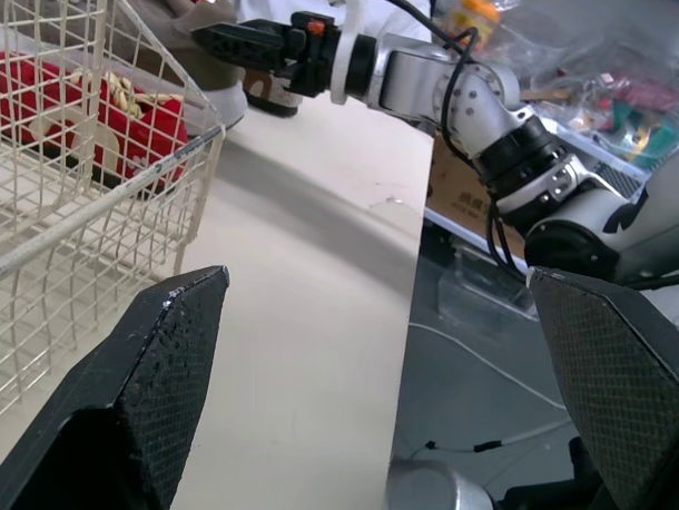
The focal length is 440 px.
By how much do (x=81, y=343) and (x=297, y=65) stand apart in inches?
9.76

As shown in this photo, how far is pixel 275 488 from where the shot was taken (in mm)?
201

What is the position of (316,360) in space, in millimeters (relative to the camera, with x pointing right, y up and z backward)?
(-14, -64, -268)

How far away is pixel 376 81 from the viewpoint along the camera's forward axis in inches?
13.66

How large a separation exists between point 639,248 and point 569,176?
0.237ft

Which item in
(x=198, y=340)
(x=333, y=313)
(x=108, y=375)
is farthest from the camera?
(x=333, y=313)

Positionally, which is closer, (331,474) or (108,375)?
(108,375)

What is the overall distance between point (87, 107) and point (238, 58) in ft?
0.390

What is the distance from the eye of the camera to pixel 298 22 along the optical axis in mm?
338

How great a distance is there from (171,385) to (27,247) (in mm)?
79

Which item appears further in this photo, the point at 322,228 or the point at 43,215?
the point at 322,228

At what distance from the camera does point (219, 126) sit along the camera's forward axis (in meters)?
0.202

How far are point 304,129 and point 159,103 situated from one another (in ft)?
0.769

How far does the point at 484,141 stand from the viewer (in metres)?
0.338

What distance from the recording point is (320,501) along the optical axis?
20.5 centimetres

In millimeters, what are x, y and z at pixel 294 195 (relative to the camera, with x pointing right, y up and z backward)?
(-40, 53, -394)

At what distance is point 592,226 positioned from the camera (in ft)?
1.027

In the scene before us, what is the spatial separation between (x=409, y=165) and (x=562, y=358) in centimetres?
49.0

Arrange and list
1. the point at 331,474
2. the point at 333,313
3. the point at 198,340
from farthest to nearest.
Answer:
the point at 333,313 → the point at 331,474 → the point at 198,340

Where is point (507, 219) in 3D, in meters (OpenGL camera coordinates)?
(0.136, 0.029, -0.357)

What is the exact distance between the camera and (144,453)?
6.3 centimetres

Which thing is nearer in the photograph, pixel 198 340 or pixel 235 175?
pixel 198 340

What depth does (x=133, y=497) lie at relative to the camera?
0.206 ft
